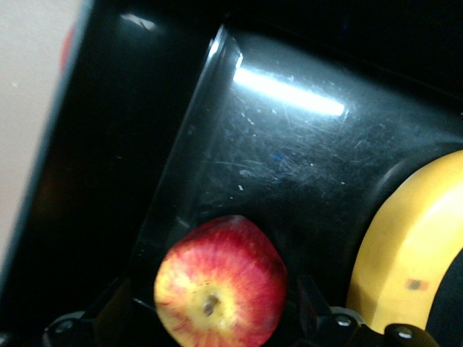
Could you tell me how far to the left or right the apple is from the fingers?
right by 0.004 m
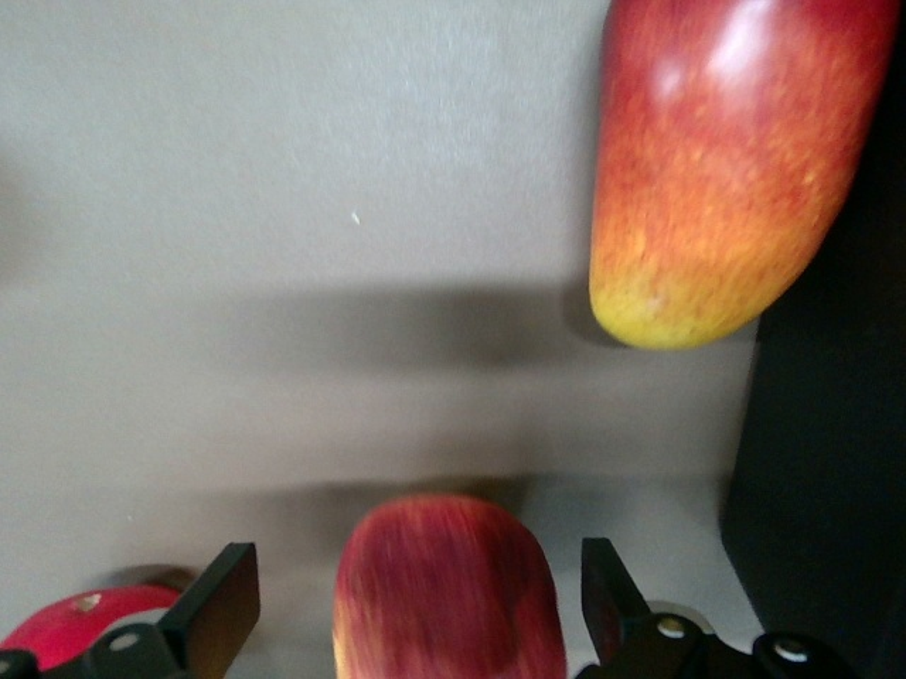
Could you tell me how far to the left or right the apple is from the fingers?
right by 0.008 m
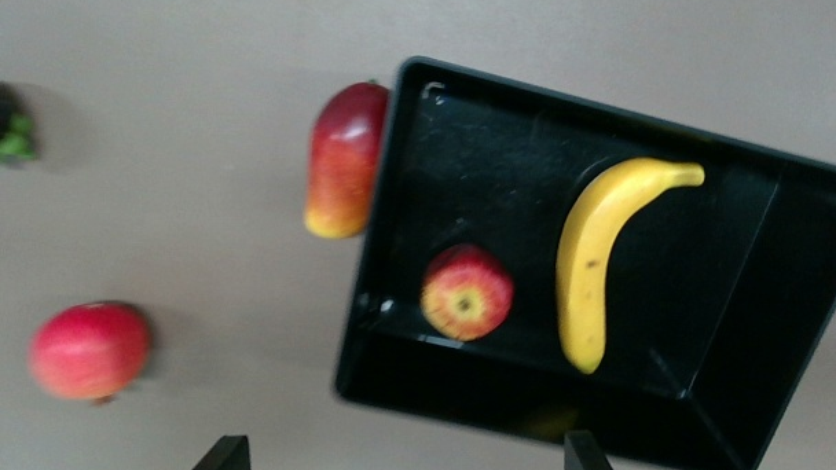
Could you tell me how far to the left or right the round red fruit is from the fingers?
left by 0.267 m
